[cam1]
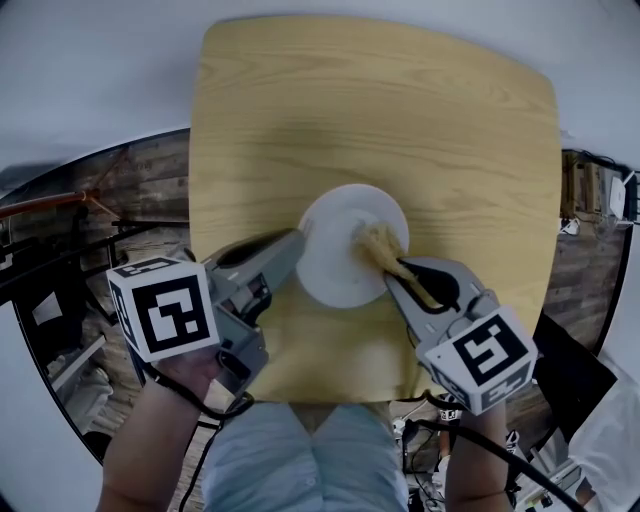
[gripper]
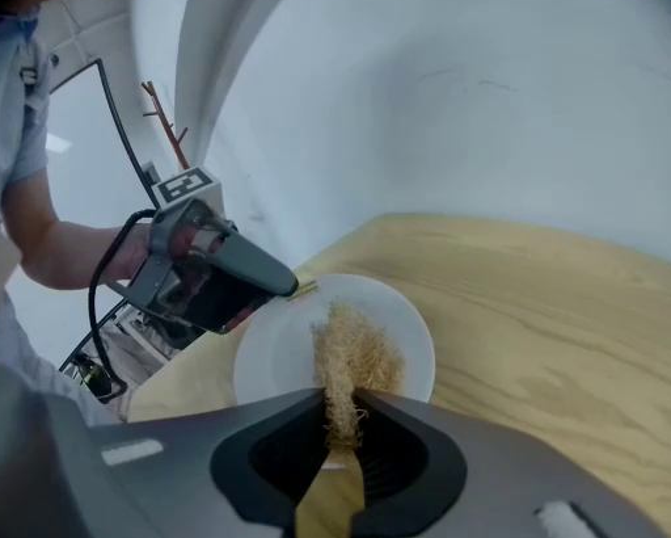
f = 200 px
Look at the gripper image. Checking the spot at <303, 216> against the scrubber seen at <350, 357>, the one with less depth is the scrubber seen at <350, 357>.
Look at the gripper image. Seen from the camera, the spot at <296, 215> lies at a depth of 75 cm.
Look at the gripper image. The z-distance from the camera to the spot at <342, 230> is 60 cm.
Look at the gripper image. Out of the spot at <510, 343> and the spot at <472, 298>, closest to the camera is the spot at <510, 343>.
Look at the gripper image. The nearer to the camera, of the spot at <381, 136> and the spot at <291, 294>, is the spot at <291, 294>.
